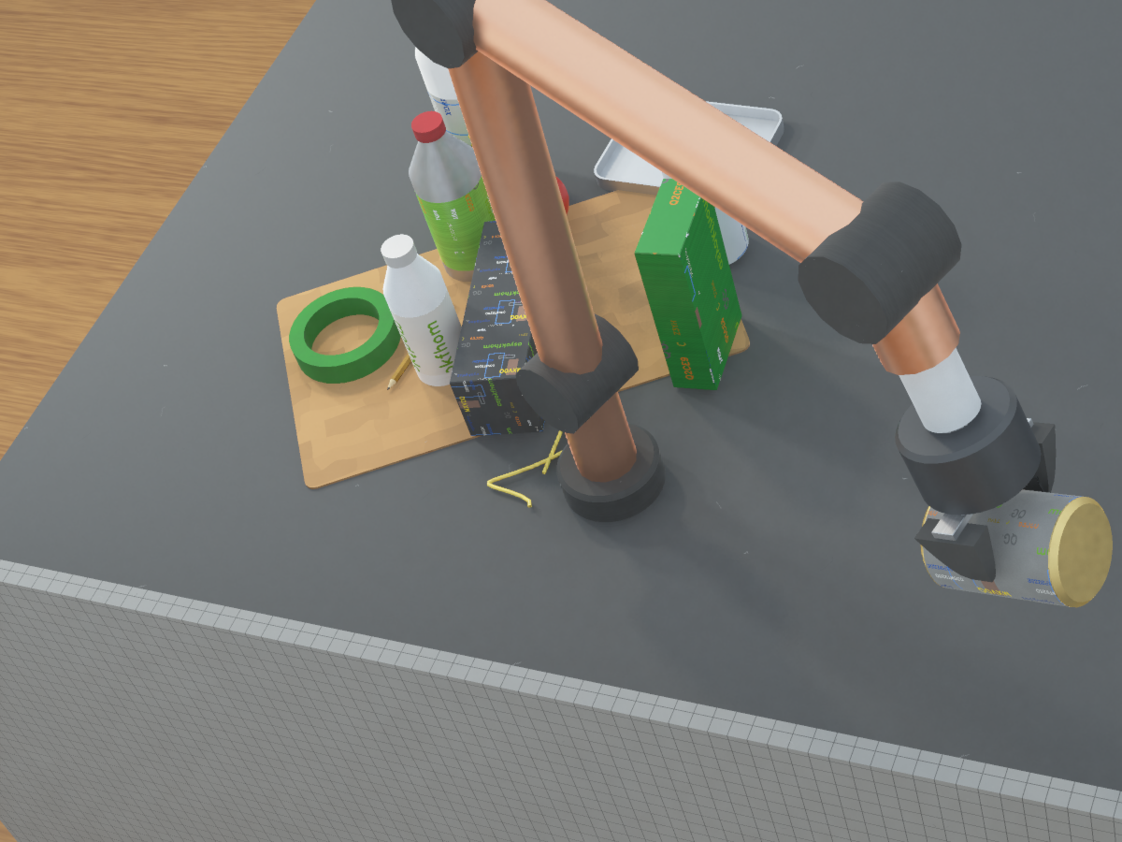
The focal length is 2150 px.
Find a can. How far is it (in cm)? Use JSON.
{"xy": [1039, 549], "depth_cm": 141.1}
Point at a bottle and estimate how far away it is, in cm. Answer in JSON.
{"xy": [421, 310], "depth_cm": 194.9}
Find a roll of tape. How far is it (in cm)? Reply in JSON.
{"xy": [354, 358], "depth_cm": 203.9}
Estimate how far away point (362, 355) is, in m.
2.040
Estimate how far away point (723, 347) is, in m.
1.942
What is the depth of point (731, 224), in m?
2.001
